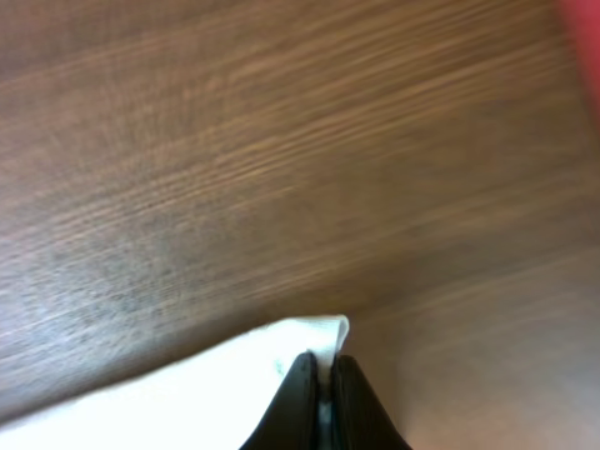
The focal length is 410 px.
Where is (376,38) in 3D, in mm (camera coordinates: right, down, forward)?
(27, -65, 139)

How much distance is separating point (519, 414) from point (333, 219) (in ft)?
0.312

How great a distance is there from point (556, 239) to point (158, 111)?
0.484 feet

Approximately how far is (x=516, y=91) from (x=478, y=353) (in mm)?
92

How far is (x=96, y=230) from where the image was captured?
15.3cm

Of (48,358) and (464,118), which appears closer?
(464,118)

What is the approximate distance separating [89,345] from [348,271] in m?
0.099

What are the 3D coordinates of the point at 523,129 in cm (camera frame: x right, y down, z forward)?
(7.7, -3.3, 13.4)

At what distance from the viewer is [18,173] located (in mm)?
156

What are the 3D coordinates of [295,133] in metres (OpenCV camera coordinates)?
(-0.001, -0.032, 0.143)

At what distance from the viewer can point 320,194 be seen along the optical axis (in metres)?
0.143

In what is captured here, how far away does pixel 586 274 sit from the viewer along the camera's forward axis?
0.132 metres

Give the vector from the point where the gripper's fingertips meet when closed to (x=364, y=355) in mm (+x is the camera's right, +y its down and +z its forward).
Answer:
(15, 12, 48)

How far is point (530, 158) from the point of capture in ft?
0.439

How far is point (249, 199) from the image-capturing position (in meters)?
0.146

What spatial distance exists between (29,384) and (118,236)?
0.065m

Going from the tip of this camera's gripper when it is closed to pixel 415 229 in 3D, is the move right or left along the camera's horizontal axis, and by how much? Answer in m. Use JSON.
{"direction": "right", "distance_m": 0.033}

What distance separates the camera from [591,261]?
0.132 meters

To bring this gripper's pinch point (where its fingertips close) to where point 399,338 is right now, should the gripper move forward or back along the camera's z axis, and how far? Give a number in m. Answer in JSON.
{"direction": "forward", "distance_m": 0.046}

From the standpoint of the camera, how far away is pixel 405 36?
13.8 cm

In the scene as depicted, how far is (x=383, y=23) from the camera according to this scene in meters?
0.139

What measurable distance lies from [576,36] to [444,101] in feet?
0.166

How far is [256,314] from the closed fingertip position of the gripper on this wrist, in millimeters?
57

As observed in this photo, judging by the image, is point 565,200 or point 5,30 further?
point 5,30
